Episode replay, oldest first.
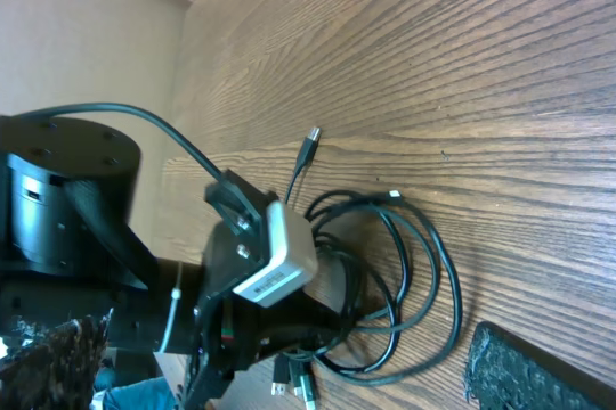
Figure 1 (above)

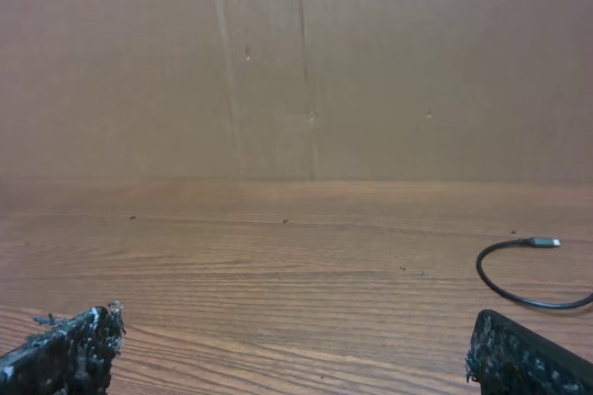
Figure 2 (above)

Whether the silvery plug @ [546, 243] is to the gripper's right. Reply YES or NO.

YES.

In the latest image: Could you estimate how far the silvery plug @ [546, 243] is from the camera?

~0.411 meters.

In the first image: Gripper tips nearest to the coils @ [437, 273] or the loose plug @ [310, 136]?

The coils.

